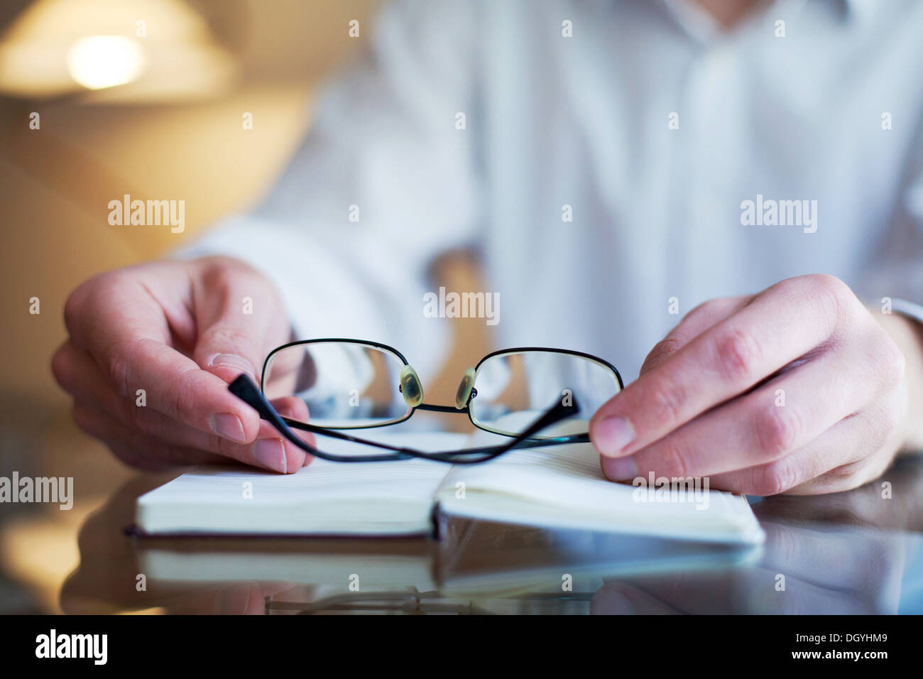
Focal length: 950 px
which of the black eyeglass frame at (405, 454) and the eyeglasses at (397, 395) does the camera see from farther away
Answer:
The eyeglasses
What's your best estimate of how long the black eyeglass frame at (405, 454) is (centimeters)?
Answer:
14.6 cm
How long do you think the eyeglasses at (397, 395) is (centimeters)?
Answer:
16.7 cm
